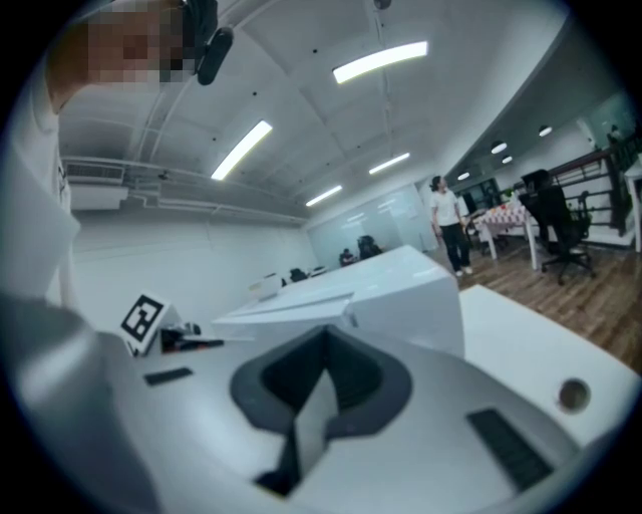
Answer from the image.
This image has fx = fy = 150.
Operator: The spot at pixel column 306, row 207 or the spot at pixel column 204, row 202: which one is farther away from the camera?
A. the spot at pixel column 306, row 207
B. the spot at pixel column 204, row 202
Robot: A
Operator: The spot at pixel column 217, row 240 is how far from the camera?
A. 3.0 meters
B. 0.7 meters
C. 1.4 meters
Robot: A
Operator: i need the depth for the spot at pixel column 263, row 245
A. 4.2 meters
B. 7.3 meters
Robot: A
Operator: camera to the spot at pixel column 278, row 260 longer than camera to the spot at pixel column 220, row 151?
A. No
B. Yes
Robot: B
